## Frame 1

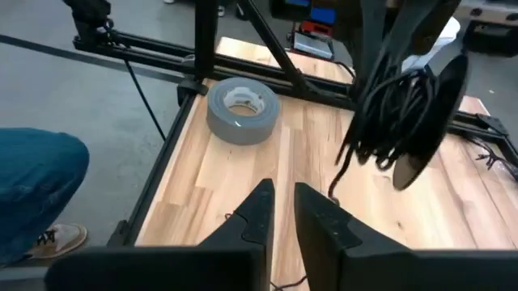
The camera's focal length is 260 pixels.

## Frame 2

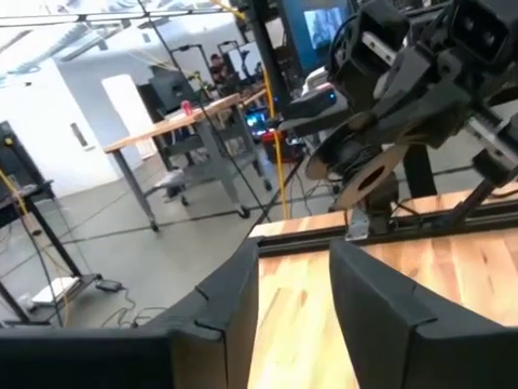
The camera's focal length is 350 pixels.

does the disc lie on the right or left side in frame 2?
right
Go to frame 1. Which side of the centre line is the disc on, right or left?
right
